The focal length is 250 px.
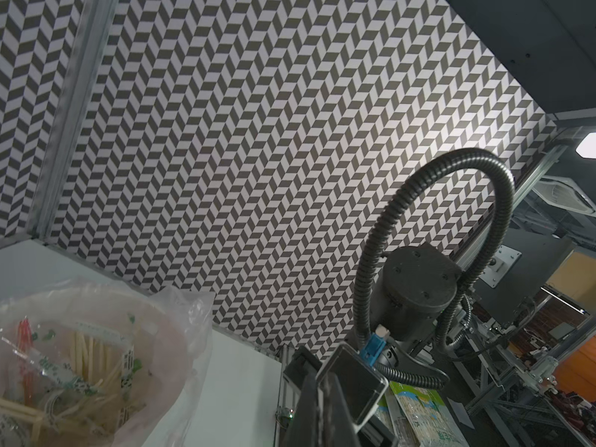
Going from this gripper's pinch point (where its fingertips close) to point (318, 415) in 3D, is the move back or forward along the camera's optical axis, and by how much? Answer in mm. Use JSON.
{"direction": "back", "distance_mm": 21}

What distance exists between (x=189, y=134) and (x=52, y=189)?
1.089ft

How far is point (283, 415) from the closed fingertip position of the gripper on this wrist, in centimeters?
59.1

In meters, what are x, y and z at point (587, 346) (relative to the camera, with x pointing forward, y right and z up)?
(2.007, 2.567, -1.007)

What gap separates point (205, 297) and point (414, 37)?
632mm

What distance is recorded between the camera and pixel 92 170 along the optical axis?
2.010ft

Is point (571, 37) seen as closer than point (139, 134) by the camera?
No

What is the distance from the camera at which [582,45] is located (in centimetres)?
203.5

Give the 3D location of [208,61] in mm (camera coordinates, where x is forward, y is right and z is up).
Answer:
(553, -183, 315)

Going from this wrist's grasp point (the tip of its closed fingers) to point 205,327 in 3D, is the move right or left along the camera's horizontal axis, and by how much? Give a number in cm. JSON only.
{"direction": "left", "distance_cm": 13.2}

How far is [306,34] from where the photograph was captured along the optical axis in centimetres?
54.2

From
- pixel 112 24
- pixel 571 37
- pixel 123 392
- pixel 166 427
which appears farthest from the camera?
pixel 571 37

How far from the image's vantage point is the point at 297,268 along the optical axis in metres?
0.70

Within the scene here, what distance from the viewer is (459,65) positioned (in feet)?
1.84

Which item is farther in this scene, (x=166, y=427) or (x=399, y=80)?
(x=399, y=80)

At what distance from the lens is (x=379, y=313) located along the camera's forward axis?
0.20m

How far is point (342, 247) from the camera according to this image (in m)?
0.68

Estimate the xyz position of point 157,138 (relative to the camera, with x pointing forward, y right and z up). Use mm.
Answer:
(595, -315, 178)

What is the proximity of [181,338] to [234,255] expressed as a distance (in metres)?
0.36

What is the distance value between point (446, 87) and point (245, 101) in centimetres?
45.1

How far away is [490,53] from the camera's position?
1.823 feet

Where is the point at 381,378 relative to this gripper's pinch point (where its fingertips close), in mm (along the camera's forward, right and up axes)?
(30, 38, -17)

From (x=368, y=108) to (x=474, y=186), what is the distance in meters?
0.33

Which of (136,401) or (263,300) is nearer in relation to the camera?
(136,401)

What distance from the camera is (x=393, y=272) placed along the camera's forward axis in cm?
19.3

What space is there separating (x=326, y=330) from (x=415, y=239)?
0.37m

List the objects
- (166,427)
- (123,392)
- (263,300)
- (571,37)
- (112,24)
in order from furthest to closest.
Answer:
(571,37)
(263,300)
(112,24)
(123,392)
(166,427)
